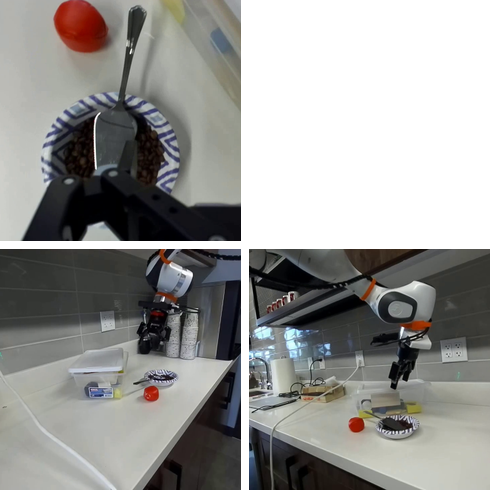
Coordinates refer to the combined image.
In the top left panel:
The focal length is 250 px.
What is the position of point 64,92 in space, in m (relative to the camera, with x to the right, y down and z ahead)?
(-0.068, -0.036, 0.318)

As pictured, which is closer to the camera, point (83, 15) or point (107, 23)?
point (83, 15)

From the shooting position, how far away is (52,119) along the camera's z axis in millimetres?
313

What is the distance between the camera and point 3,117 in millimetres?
315

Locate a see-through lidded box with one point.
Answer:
(240, 77)

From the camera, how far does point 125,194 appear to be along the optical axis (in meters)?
0.096

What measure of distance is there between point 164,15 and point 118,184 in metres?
0.260

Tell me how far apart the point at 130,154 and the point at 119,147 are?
0.127 meters

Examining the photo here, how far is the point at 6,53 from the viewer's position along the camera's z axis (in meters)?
0.325

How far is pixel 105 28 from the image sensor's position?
0.954 ft

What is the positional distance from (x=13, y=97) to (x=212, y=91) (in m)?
0.243

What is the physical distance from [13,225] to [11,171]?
0.063m

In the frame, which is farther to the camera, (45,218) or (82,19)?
(82,19)

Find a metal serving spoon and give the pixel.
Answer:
[128, 63]

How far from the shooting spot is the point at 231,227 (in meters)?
0.079

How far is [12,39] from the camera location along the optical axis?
326 millimetres

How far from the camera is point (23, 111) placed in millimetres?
316

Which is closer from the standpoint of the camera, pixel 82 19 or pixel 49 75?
pixel 82 19

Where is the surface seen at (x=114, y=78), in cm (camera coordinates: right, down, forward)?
(-0.7, -5.4, 32.2)
